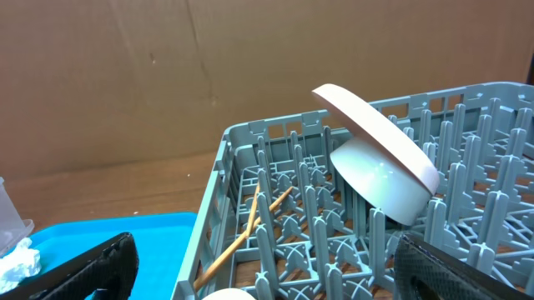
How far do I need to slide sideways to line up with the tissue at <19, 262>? Left by 31 centimeters.
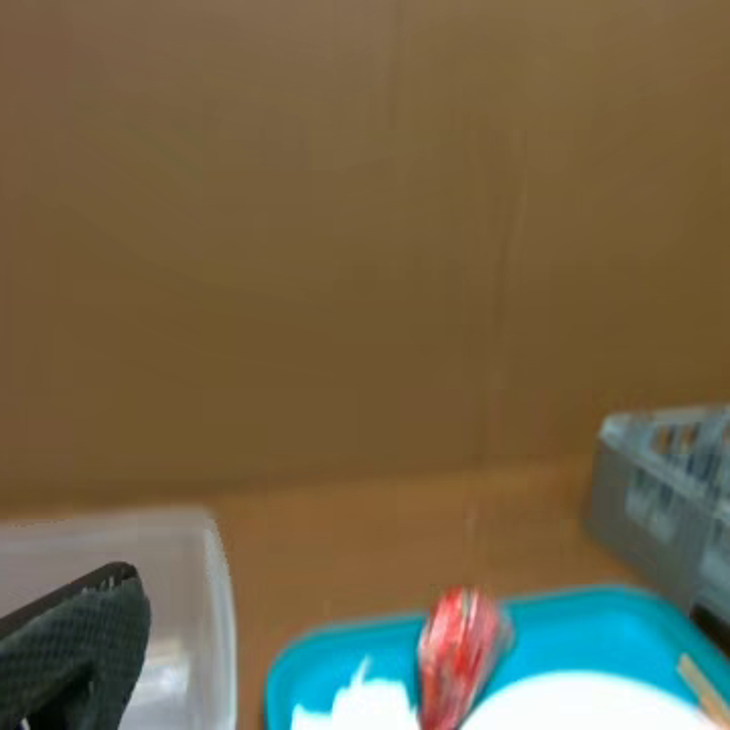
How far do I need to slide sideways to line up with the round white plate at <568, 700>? Right by 6 centimeters.
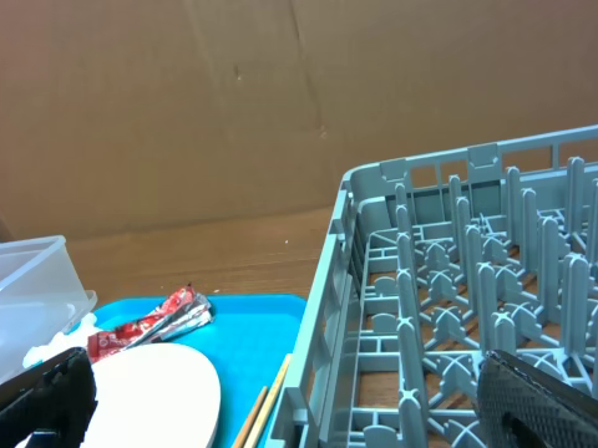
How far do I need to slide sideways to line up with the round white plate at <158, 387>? Left by 11 centimeters.
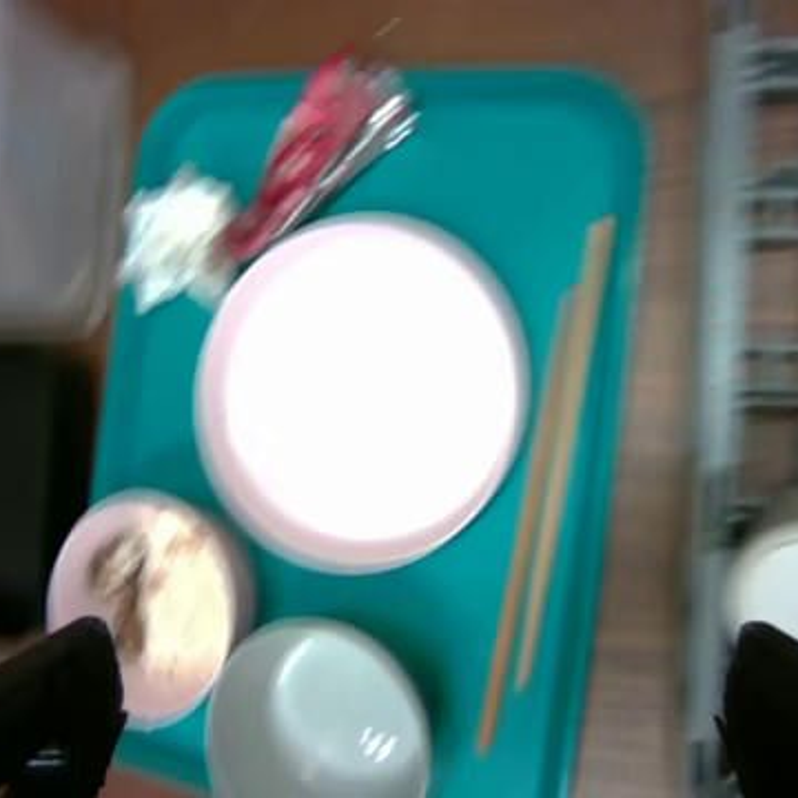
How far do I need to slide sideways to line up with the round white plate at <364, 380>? Left by 3 centimeters.
